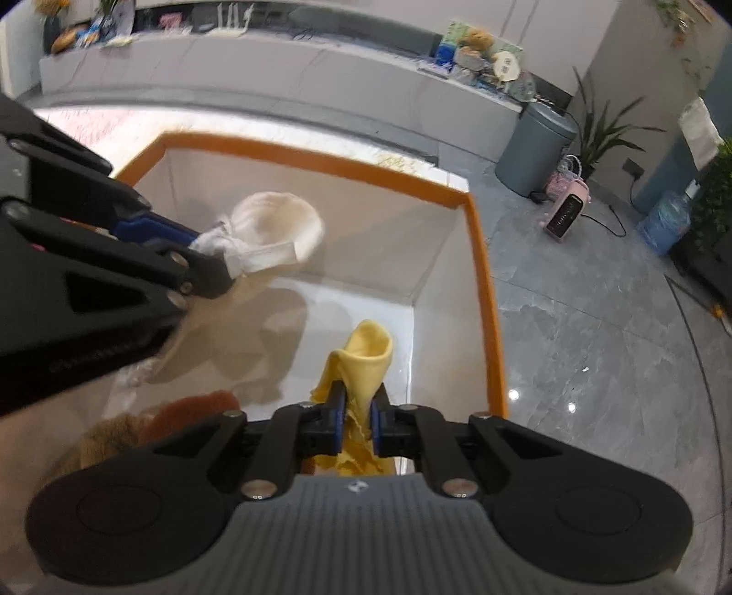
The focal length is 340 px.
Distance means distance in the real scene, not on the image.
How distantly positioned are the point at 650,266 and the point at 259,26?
243.3cm

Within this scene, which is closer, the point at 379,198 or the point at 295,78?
the point at 379,198

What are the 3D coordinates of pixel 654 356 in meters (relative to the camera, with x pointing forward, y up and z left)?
(0.983, -0.178, -1.154)

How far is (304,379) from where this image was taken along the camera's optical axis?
0.23 metres

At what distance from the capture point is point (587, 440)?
2.405 feet

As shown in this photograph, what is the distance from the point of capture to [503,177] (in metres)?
1.35

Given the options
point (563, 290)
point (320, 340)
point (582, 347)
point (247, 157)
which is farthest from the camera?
point (563, 290)

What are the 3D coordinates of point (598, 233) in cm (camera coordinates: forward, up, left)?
(137.8, 38.9, -116.2)

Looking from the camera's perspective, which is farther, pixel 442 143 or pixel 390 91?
pixel 442 143

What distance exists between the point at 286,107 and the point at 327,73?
0.803 ft

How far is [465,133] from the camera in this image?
1.37 m

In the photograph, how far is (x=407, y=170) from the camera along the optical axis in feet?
1.33

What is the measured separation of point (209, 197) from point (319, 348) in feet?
0.44

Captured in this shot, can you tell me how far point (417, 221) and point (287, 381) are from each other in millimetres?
138

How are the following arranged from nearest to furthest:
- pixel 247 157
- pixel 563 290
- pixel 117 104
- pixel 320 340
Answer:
pixel 247 157 < pixel 320 340 < pixel 563 290 < pixel 117 104

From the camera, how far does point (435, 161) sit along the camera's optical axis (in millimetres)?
1313

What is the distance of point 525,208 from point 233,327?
1.38 m

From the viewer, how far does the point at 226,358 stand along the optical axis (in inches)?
8.66

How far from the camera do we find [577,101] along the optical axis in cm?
126.3

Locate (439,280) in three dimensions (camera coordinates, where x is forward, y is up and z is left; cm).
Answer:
(23.0, 2.1, -5.2)

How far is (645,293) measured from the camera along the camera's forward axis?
121.5 cm

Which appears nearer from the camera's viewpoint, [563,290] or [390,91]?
[563,290]

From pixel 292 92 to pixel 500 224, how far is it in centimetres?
111.1
